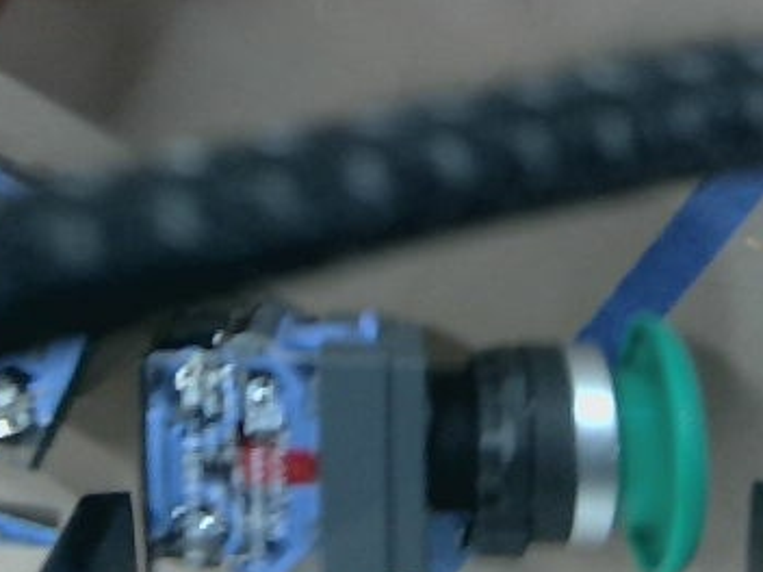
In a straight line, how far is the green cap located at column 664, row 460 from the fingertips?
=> roughly 1.5 in
